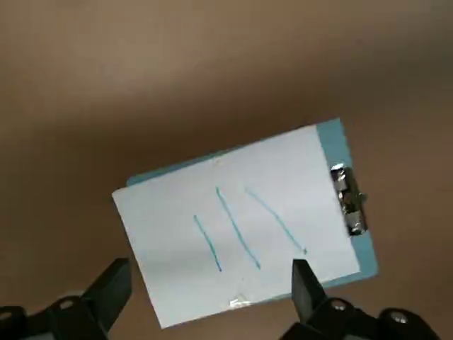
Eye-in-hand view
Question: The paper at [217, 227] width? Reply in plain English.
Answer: I'd put it at 0.297 m.

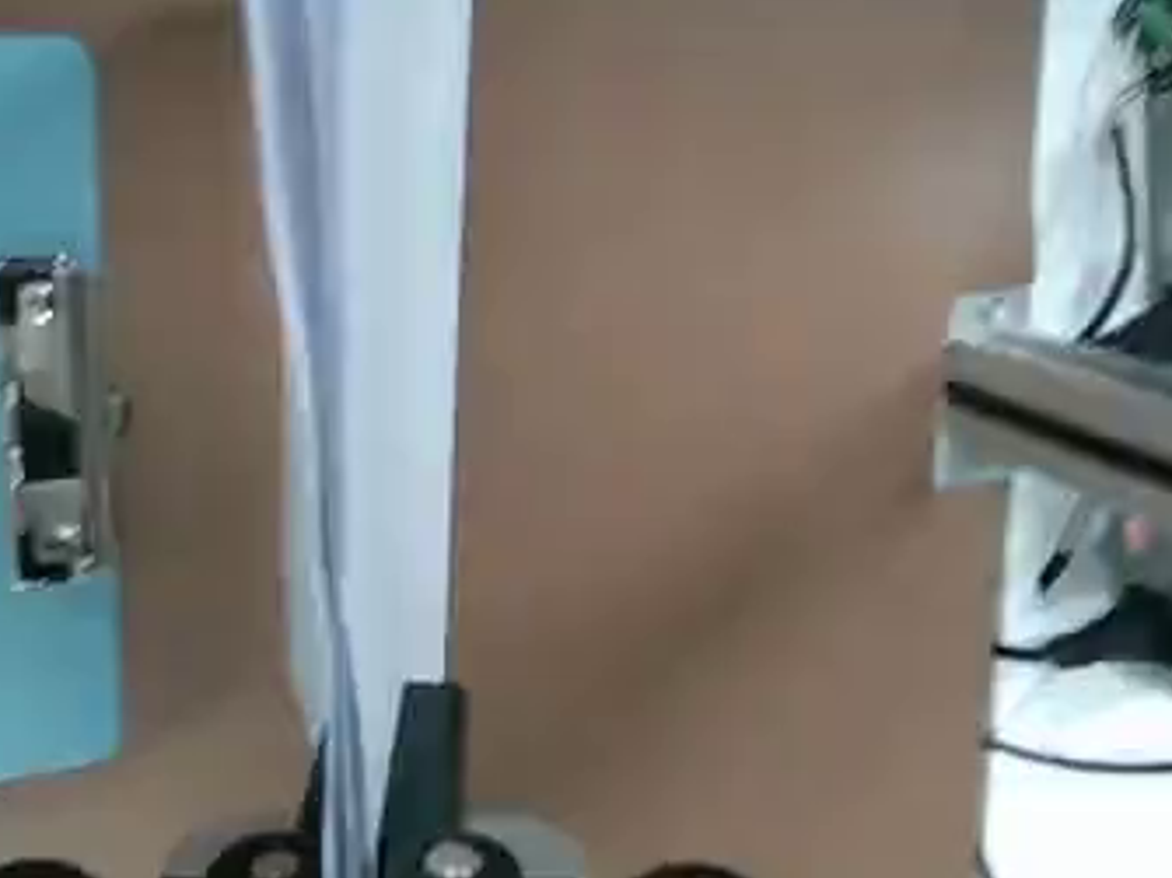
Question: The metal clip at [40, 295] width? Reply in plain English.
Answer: I'd put it at 0.033 m.

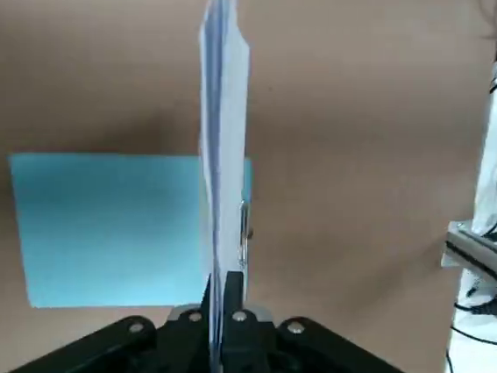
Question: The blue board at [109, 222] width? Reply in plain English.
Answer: I'd put it at 0.240 m.

